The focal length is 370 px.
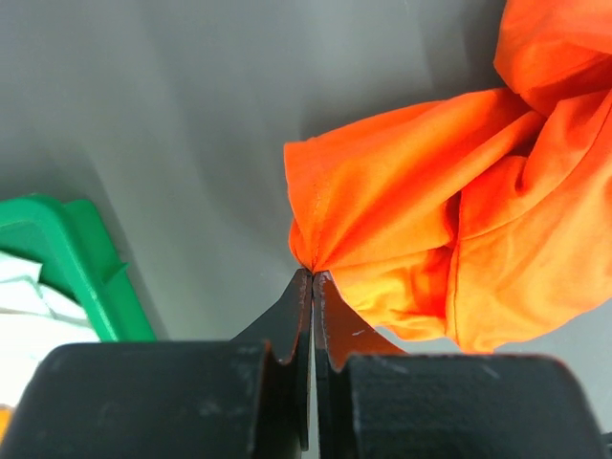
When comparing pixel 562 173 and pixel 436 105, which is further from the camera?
pixel 436 105

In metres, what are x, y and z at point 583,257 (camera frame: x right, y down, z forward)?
(0.136, 0.014, 0.185)

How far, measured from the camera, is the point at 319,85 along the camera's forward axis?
23.3 centimetres

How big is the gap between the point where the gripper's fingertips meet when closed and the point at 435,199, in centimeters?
8.0

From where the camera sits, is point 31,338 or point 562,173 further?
point 31,338

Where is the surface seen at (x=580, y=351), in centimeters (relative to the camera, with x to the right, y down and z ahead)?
(22.5, 10.1, 30.8)

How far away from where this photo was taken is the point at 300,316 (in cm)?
9.6

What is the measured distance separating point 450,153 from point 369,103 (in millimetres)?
68

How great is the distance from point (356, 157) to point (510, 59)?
0.09 m

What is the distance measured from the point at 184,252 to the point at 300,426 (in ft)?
0.71

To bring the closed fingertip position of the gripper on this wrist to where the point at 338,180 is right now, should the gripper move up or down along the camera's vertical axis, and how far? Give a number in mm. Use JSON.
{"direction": "up", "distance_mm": 42}

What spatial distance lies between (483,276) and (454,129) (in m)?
0.08

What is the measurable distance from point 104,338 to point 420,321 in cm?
18.3

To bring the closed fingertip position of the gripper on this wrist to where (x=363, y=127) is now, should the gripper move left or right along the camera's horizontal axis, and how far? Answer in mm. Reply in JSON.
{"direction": "right", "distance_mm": 28}

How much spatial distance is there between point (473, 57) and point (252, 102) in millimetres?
141

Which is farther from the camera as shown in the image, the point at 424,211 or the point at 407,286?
the point at 407,286

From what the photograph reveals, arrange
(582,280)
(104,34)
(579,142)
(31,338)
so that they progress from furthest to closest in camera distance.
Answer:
(31,338)
(104,34)
(582,280)
(579,142)

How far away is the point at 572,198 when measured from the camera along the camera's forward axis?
173 millimetres

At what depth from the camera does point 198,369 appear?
0.03 meters

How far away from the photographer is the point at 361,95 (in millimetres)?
236

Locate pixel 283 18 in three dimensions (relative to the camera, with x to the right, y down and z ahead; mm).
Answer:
(-16, -125, 220)

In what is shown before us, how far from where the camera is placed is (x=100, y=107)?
0.23 m

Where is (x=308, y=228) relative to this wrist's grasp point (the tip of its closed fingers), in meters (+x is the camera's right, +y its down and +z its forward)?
(-0.002, -0.020, 0.003)

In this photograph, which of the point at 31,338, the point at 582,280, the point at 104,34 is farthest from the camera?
the point at 31,338

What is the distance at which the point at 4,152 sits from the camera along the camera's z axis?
9.41 inches

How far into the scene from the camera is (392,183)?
0.18 m

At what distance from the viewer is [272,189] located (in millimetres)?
254
